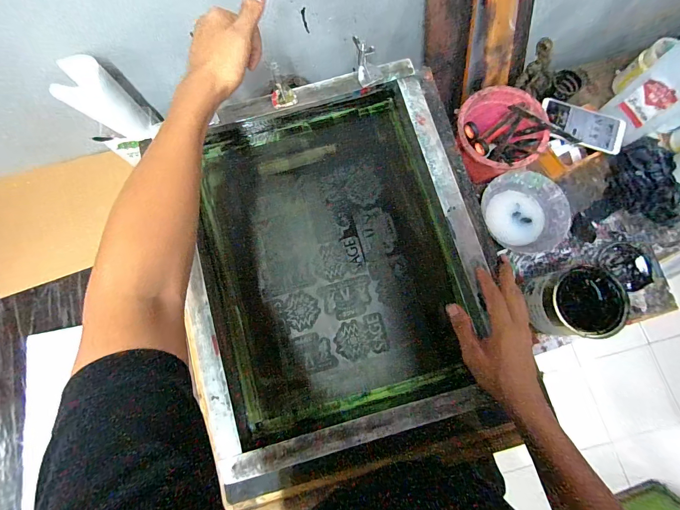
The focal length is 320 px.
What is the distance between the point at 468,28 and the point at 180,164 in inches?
21.81

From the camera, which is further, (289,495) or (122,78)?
(122,78)

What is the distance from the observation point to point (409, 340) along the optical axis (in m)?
0.470

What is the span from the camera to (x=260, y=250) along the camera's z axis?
501mm

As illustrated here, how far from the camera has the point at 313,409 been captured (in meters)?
0.457

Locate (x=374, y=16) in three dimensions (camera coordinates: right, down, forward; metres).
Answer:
(0.059, -0.413, 0.562)

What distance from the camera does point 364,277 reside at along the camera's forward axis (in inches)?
19.29

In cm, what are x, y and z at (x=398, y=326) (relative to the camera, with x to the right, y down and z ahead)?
(8.6, 10.5, 47.5)

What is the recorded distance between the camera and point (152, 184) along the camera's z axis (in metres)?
0.279

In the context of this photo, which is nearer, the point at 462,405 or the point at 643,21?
the point at 462,405

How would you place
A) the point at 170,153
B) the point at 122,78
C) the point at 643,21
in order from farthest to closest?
the point at 643,21
the point at 122,78
the point at 170,153

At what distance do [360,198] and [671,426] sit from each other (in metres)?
1.513

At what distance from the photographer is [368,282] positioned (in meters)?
0.489

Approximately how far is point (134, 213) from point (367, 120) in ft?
1.287

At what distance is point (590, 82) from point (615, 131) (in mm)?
208

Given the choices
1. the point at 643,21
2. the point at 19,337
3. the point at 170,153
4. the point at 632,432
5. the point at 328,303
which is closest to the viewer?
the point at 170,153

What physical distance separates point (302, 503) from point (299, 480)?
0.027m

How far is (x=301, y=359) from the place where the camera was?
0.469 m

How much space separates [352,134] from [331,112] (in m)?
0.050

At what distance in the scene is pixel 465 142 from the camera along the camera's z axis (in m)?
0.556

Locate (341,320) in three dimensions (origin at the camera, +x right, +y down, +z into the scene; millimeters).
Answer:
(2, 97, 478)

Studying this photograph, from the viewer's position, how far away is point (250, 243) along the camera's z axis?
0.502 metres

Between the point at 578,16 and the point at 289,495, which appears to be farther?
the point at 578,16
